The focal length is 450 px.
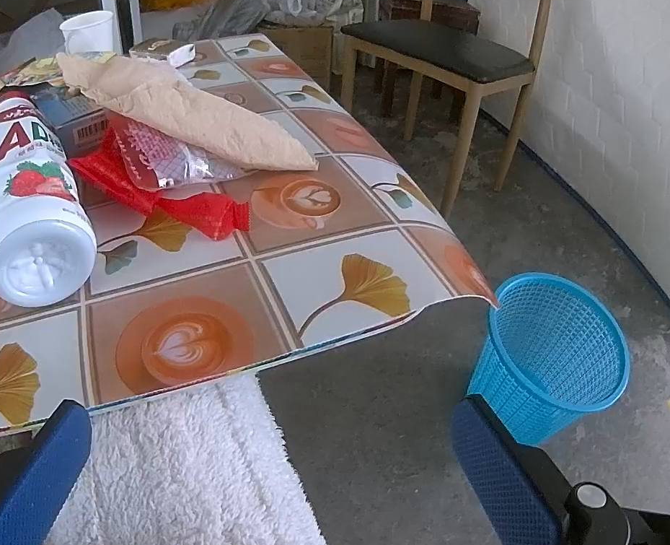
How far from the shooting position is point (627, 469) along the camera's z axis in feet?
2.150

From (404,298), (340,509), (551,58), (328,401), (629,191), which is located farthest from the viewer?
(551,58)

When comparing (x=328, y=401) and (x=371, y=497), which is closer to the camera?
(x=371, y=497)

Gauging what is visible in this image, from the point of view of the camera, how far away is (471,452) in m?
0.099

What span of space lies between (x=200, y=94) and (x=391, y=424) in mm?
599

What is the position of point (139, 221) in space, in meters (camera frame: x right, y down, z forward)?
(-0.127, -0.034, 0.270)

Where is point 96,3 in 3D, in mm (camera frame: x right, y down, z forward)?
(-887, -1073, 1325)

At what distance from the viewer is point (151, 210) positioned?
10.37 inches

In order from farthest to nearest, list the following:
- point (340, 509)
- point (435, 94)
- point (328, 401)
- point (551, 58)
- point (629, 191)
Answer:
point (435, 94) → point (551, 58) → point (629, 191) → point (328, 401) → point (340, 509)

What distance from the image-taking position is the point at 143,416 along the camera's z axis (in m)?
0.188

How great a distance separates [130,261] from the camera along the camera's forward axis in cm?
24.2

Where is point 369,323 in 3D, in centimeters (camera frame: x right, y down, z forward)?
(1.8, 2.5, 22.5)

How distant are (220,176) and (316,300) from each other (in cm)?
11.7

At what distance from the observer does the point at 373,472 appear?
63.9cm

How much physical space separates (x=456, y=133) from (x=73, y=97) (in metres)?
1.401

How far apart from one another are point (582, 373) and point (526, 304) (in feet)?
0.520

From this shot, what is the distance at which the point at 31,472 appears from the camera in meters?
0.067

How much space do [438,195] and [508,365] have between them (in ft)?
2.408

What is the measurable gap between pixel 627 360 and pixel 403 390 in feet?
1.271

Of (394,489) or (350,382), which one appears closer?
(394,489)

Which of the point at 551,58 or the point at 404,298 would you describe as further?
the point at 551,58

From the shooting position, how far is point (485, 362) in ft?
2.061

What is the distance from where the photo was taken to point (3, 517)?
5.3cm
